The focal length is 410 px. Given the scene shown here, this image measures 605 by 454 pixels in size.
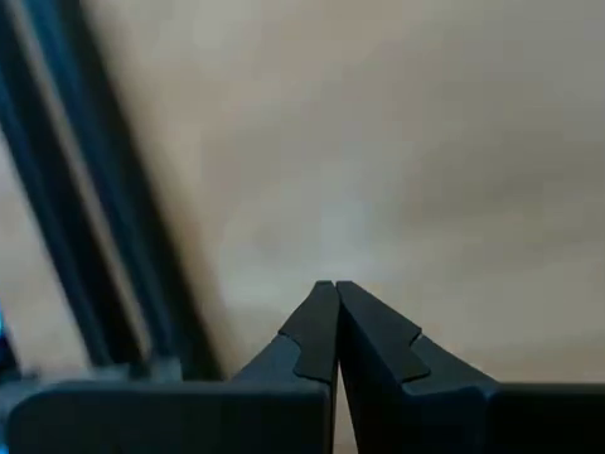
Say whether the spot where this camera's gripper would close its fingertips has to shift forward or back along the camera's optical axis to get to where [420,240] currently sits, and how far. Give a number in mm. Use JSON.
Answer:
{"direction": "forward", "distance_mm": 45}

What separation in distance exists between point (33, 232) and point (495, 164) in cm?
26.9

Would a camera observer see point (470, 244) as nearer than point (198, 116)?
Yes

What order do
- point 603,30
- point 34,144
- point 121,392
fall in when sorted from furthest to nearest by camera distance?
point 34,144
point 603,30
point 121,392

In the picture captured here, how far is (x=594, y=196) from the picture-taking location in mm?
128

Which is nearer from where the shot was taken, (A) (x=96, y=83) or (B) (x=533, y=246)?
(B) (x=533, y=246)

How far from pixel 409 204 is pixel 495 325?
55mm

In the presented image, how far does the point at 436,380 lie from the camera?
5.8 centimetres

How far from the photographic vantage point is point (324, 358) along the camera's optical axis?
0.211ft

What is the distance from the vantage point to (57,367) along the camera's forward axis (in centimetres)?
27.5

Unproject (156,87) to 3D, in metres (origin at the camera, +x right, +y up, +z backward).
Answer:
(-0.070, 0.067, -0.197)

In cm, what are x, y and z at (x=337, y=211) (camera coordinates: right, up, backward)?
(1.4, 0.6, -16.8)

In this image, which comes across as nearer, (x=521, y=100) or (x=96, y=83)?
(x=521, y=100)

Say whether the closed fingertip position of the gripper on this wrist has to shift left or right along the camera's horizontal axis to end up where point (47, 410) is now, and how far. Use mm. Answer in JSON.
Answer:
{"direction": "left", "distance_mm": 32}

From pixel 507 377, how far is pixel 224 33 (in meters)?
0.179

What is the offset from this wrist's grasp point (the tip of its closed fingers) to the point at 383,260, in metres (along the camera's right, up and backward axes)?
(0.022, 0.007, -0.053)

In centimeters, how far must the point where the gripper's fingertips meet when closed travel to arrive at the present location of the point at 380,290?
6.1

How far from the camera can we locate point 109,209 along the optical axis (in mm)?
201

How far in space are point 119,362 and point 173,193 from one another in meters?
0.100

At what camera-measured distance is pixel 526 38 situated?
0.420 ft

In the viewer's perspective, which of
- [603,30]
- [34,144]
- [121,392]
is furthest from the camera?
[34,144]

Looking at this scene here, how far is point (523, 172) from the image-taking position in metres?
0.135

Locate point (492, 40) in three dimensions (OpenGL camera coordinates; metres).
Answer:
(0.062, 0.061, -0.132)

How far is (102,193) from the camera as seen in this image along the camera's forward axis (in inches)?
7.93

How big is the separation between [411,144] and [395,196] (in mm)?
20

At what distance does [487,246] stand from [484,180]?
23 mm

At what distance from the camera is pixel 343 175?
0.164 meters
